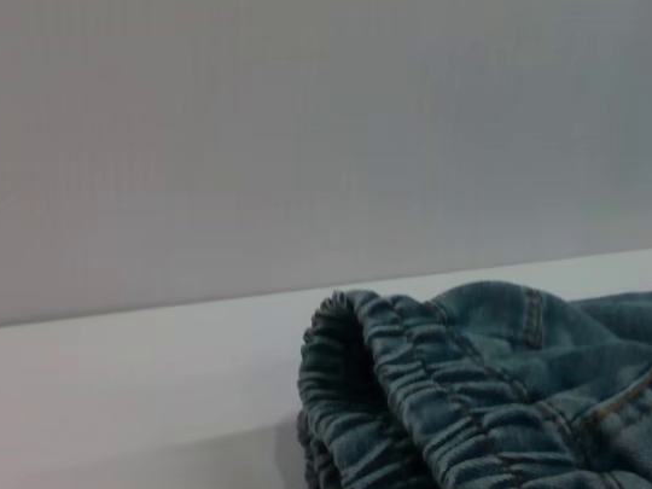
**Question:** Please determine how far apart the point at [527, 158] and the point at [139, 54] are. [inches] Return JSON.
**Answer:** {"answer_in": 8.9}

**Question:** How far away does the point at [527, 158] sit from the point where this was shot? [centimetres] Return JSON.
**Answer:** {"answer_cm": 42.6}

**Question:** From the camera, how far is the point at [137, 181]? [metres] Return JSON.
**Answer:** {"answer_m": 0.348}

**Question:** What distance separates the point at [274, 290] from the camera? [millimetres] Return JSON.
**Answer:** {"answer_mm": 405}

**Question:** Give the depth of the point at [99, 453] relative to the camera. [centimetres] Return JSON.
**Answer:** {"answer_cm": 28.4}

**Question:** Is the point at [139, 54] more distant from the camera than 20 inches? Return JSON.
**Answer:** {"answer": false}

